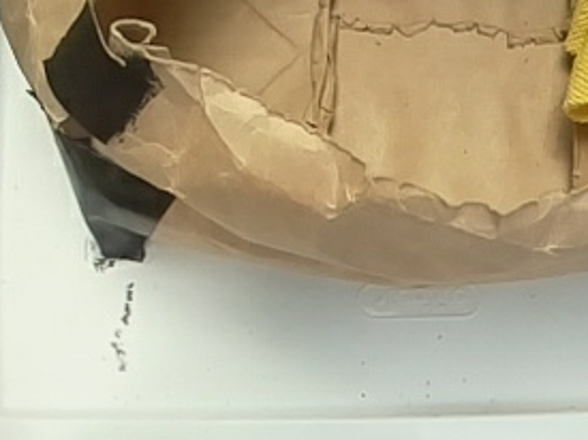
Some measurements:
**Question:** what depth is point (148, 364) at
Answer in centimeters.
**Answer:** 29.0cm.

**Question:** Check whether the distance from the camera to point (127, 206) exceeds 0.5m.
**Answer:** Nope.

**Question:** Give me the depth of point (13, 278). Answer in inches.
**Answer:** 11.9in.

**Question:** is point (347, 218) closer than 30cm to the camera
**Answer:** Yep.

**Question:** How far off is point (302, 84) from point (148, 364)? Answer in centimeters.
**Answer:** 13.3cm.

